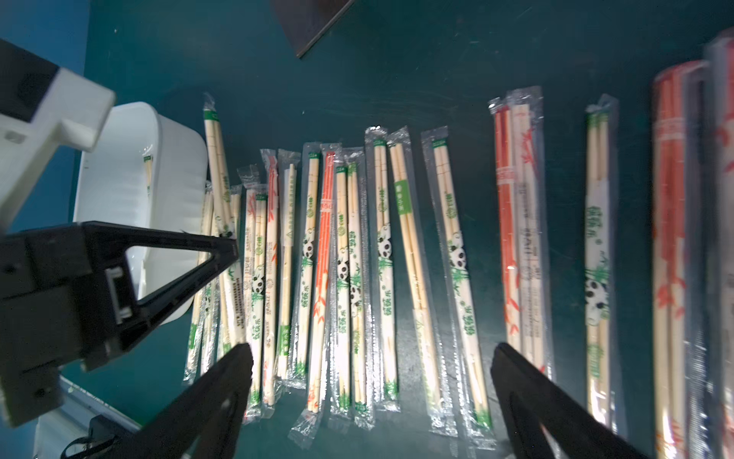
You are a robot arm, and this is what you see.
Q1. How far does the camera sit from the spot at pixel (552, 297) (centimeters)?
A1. 18 cm from the camera.

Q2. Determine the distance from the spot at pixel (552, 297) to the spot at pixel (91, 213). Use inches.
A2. Around 20 in, point to point.

